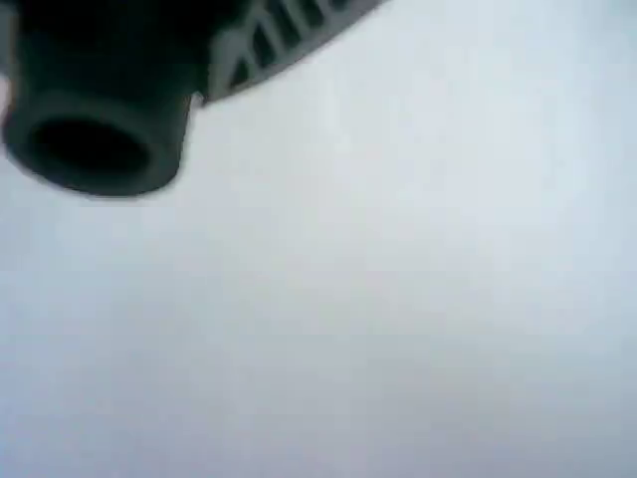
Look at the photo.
What's the depth of the spot at (428, 122) in this frame?
(A) 4 in
(B) 6 in
B
How much distance separates the camera from the spot at (286, 89)?
(A) 6 in
(B) 4 in
(C) 2 in
A
what is distance of the spot at (239, 120) to the camera
(A) 7 in
(B) 11 in
A
Could you estimate how far the spot at (584, 30) is from the camera?
(A) 11 in
(B) 6 in
(C) 3 in
B
Let me know whether the spot at (262, 100) is farther from the camera than 3.9 in.
(A) No
(B) Yes
B
How far apart are the spot at (505, 30) and the spot at (584, 30) in real space, point to point?
(A) 9 in
(B) 4 in
(C) 1 in
(D) 2 in
C
distance from the spot at (239, 120) to the spot at (428, 122)?
(A) 3 in
(B) 6 in
A
